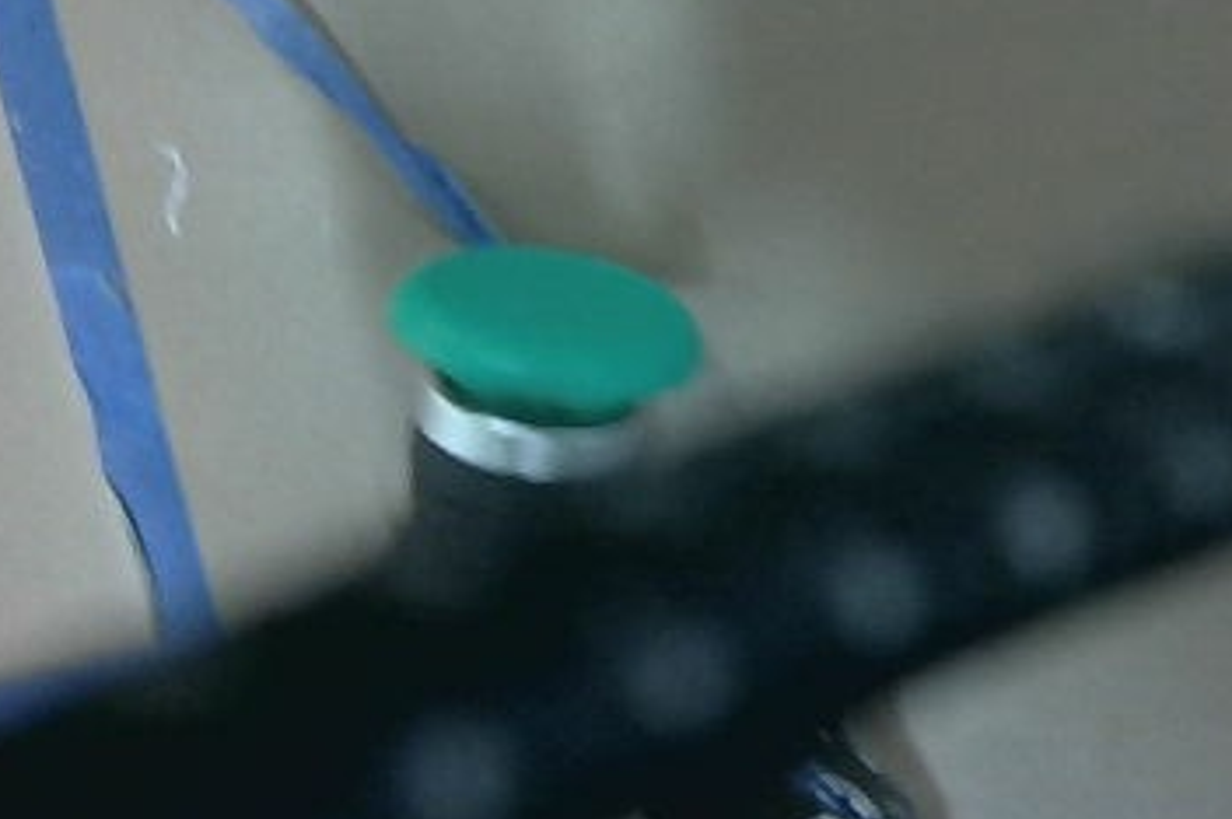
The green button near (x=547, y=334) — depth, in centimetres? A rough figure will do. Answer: 19 cm
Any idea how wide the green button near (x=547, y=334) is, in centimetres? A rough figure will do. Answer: 4 cm
